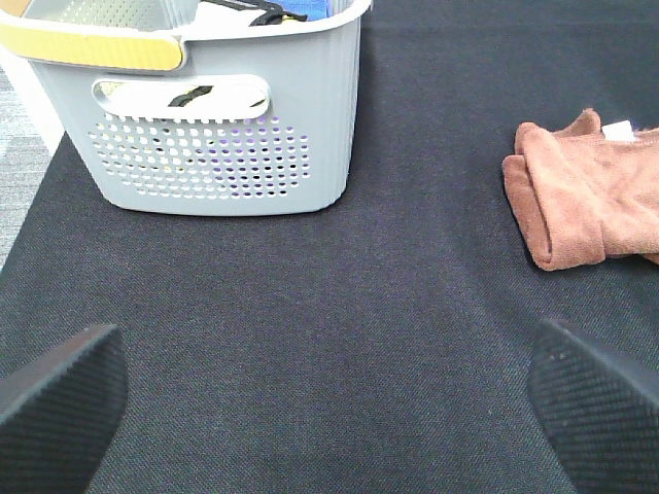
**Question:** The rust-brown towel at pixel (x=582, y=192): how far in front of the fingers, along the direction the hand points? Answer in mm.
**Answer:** 285

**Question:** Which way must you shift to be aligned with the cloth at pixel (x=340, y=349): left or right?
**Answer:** right

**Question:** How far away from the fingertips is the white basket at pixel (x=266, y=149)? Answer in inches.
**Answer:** 11.0

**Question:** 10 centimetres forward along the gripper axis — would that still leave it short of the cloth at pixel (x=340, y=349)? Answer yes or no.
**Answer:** Yes.

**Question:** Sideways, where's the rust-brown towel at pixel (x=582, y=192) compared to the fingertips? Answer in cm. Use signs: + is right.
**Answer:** 20.7

